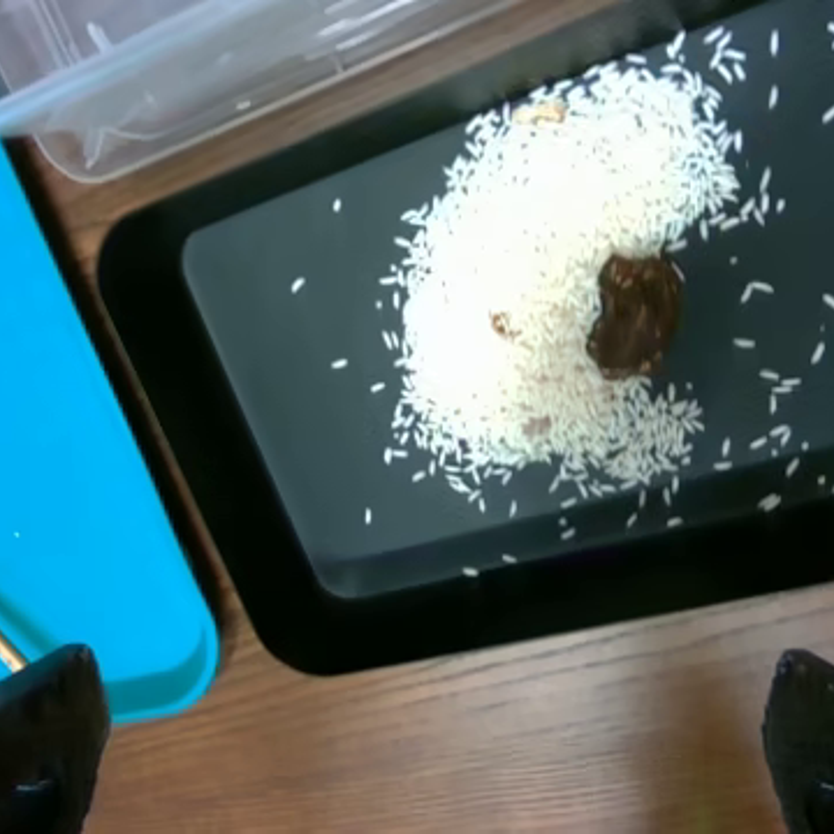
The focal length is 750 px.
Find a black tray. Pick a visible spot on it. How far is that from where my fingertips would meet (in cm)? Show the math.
Where the fingertips would meet: pixel (429, 690), depth ≈ 9.5 cm
Black tray: pixel (624, 591), depth ≈ 28.5 cm
Forward = object depth - fingertip depth = 28.5 - 9.5 = 19.0 cm
Right of the fingertips ≈ 7.3 cm
Down from the fingertips ≈ 3.3 cm
Straight-line distance = sqrt(forward^2 + right^2 + down^2) = sqrt(19.0^2 + 7.3^2 + 3.3^2) = 20.6 cm
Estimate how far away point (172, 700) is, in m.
0.348
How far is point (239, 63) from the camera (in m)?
0.259
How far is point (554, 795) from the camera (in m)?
0.336
